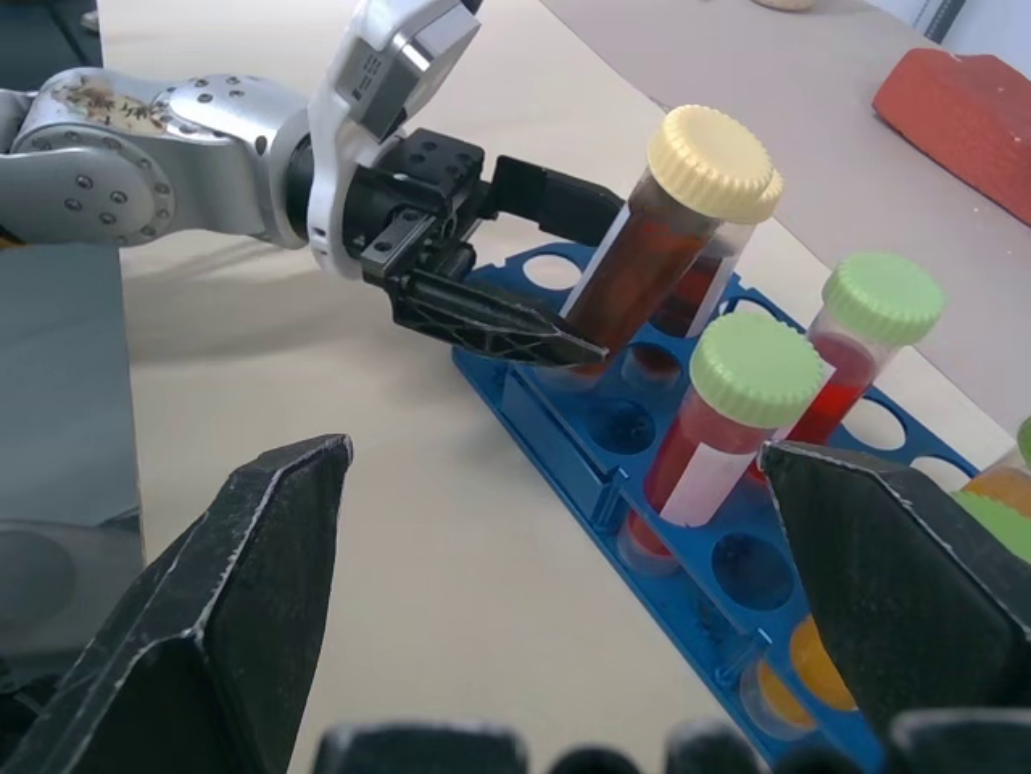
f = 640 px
<question>Pushed sideways the short way to the frame's border, which border does the test tube hit, left or right?</question>
<answer>right</answer>
<question>If you counted objects on each side of the photo's vertical midline, which side's count, right or left, would leave out the cap at pixel (757, 370)?</question>
<answer>left</answer>
<question>When a scanner sweeps this picture from top to bottom, does it reach the test tube later than the cap at pixel (757, 370)?</question>
<answer>no</answer>
<question>Which half of the photo would you search to find the test tube, left or right?</question>
<answer>right</answer>
